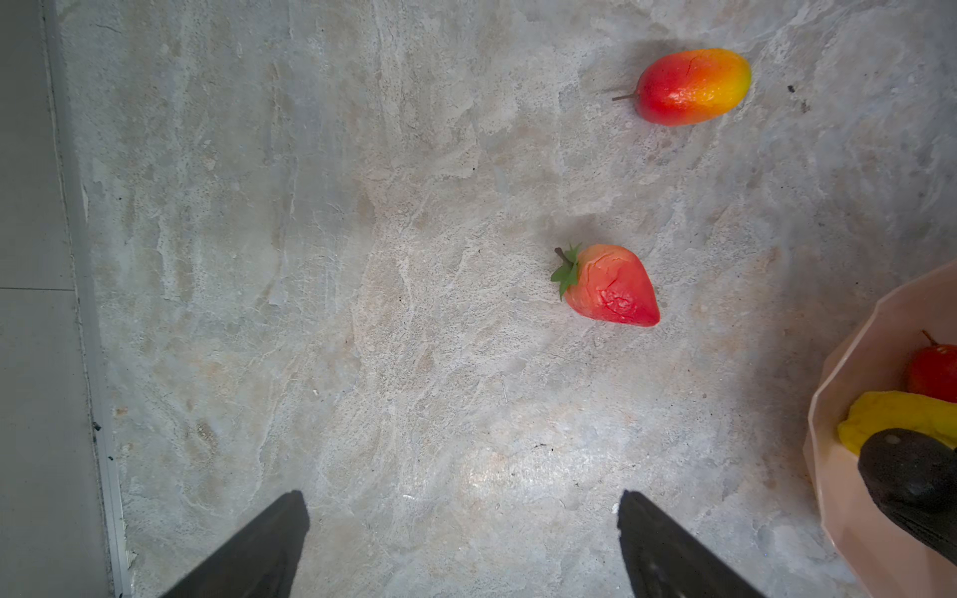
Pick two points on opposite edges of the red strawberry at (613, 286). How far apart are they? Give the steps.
True size ~ 5.1 cm
Edges: (609, 322), (619, 246)
Size in pixels = sqrt((619 - 609)**2 + (322 - 246)**2) = 77 px
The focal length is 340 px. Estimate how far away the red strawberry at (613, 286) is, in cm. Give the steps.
Depth = focal length * true size / size in pixels = 340 * 5.1 / 77 = 22.5 cm
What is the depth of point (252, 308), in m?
0.26
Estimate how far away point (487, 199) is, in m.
0.27
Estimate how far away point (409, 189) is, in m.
0.26
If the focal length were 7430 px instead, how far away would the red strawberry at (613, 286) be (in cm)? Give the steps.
Depth = focal length * true size / size in pixels = 7430 * 5.1 / 77 = 492.1 cm
